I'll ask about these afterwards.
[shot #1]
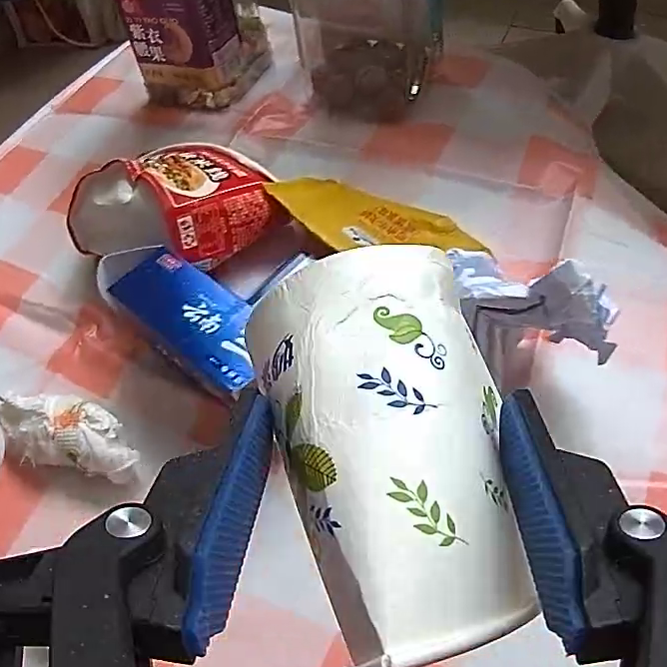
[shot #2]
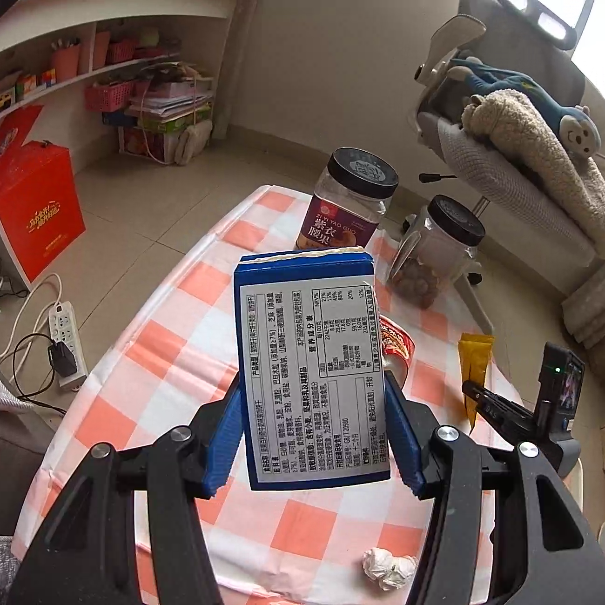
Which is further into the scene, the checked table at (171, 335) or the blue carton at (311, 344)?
The checked table
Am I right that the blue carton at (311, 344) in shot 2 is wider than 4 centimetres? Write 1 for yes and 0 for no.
1
